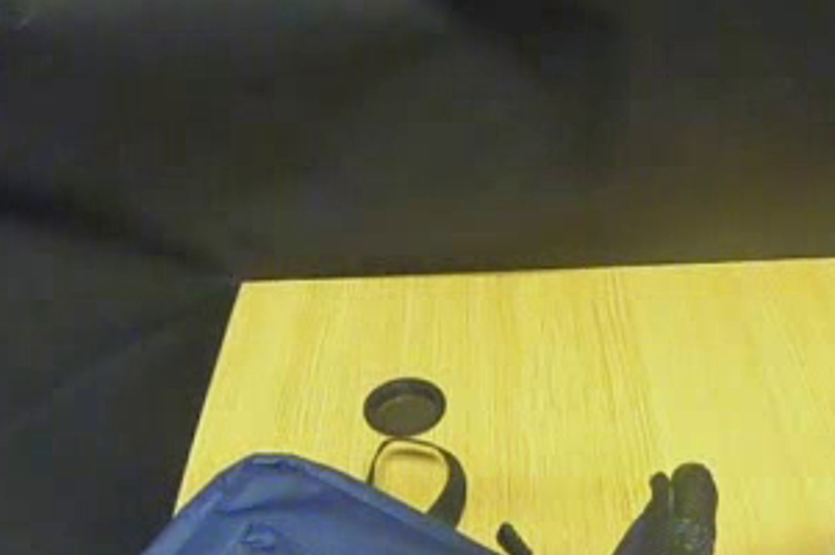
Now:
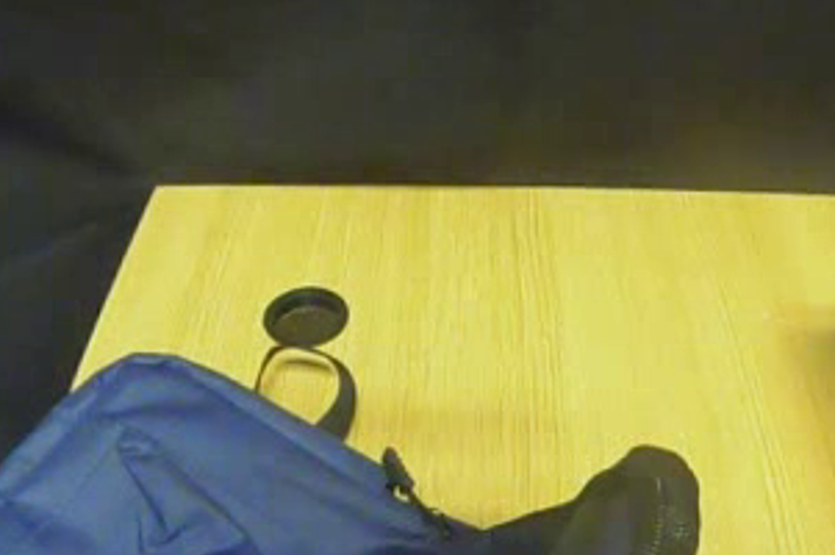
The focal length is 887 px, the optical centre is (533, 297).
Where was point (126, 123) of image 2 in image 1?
[212, 222]
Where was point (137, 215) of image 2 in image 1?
[227, 311]
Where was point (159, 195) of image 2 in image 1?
[248, 291]
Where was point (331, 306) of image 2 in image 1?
[427, 394]
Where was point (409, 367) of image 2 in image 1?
[510, 449]
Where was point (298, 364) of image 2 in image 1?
[405, 455]
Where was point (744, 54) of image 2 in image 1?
[811, 129]
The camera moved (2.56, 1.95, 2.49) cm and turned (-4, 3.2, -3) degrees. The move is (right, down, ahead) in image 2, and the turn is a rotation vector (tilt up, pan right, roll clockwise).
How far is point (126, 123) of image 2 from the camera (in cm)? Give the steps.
Same point in image 1: (212, 222)
Lens distortion: too large to triangulate
Depth by eye: about 56.7 cm
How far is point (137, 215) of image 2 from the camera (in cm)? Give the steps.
Same point in image 1: (227, 311)
Lens distortion: too large to triangulate
Depth by eye: about 64.3 cm
